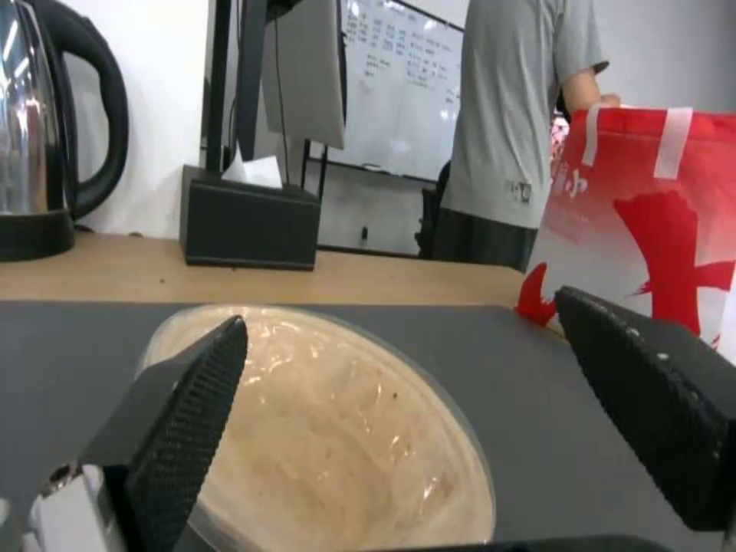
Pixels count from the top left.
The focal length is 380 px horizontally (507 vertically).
Which one is farther, camera-wise: pixel x=483, y=326 or pixel x=324, y=423? -> Pixel x=483, y=326 is the farther one.
Looking at this photo, is pixel x=478, y=118 farther from the camera than pixel x=363, y=217? Write 1 for yes and 0 for no. -> 0
what depth is pixel x=109, y=315 at
(Unit: inches) A rough figure will do. -> 15 inches.
Distance of pixel x=425, y=426 from the lens, in inches? A rough figure will do. -> Maybe 9 inches.
What distance is pixel x=447, y=74 from the camera at, in inches? A rough figure will do. -> It's about 113 inches away.
